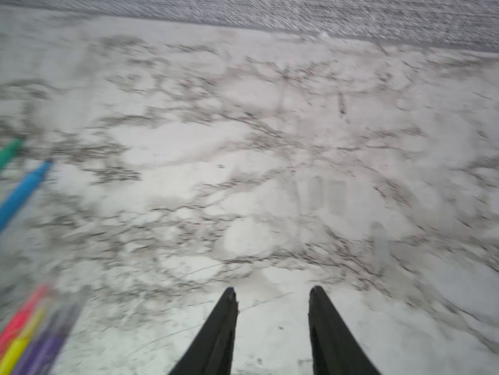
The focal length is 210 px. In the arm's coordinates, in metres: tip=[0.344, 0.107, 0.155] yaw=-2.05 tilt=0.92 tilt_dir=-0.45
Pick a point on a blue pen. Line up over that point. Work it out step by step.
Blue pen: pixel (31, 178)
Spot straight below the gripper: (280, 296)
Offset right in the picture ≈ -0.337 m
Offset up in the picture ≈ 0.127 m
Picture right, in the arm's axes = (cos(yaw), sin(yaw)) = (cos(-2.05), sin(-2.05)) = (-0.461, -0.887)
Picture up, in the arm's axes = (-sin(yaw), cos(yaw)) = (0.887, -0.461)
Move = offset right · picture right + offset up · picture up = -0.337 · (-0.461, -0.887) + 0.127 · (0.887, -0.461) = (0.268, 0.240) m
Target = tip + move = (0.344, 0.107) + (0.268, 0.240) = (0.612, 0.347) m
Length of the move = √(0.268² + 0.240²) = 0.360 m
Lined up before moving (within 0.02 m)? 0.360 ≥ 0.02, so no
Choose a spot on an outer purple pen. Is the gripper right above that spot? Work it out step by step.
Outer purple pen: pixel (50, 344)
Spot straight below the gripper: (280, 296)
Offset right in the picture ≈ -0.231 m
Offset up in the picture ≈ -0.044 m
Picture right, in the arm's axes = (cos(yaw), sin(yaw)) = (cos(-2.05), sin(-2.05)) = (-0.461, -0.887)
Picture up, in the arm's axes = (-sin(yaw), cos(yaw)) = (0.887, -0.461)
Move = offset right · picture right + offset up · picture up = -0.231 · (-0.461, -0.887) + (-0.044) · (0.887, -0.461) = (0.067, 0.225) m
Target = tip + move = (0.344, 0.107) + (0.067, 0.225) = (0.411, 0.332) m
Length of the move = √(0.067² + 0.225²) = 0.235 m
Lined up (within 0.02 m)? 0.235 ≥ 0.02, so no
